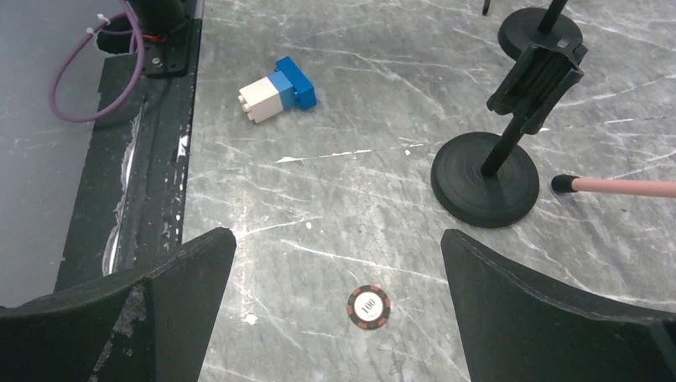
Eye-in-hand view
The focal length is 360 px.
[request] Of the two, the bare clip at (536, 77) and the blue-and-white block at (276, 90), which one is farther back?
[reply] The blue-and-white block.
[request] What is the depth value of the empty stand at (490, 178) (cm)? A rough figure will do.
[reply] Around 38 cm.
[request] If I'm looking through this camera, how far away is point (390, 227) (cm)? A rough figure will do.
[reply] Around 38 cm.
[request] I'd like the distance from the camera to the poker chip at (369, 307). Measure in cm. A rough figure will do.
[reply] Around 34 cm.
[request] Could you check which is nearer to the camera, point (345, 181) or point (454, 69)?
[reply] Point (345, 181).
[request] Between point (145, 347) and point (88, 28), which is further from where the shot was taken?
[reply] Point (88, 28).
